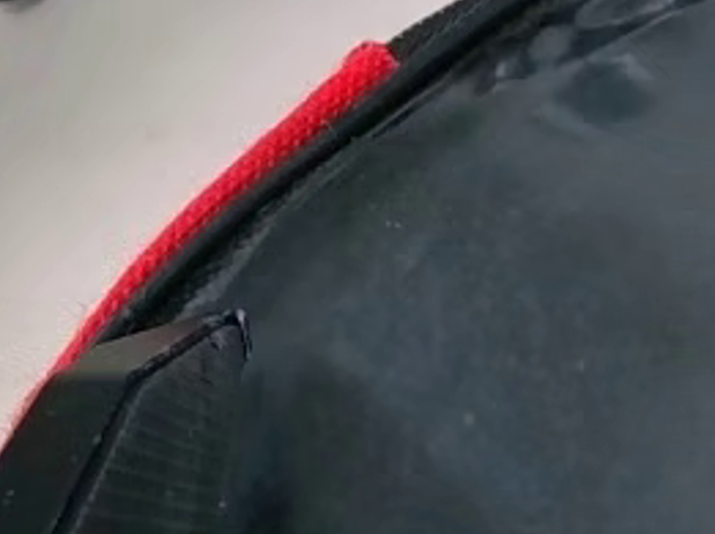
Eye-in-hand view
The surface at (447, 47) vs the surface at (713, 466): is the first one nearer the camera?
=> No
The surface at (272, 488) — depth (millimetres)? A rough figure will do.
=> 107 mm
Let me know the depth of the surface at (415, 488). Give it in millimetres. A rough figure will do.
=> 106 mm
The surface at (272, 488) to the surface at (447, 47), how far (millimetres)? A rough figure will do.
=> 53 mm
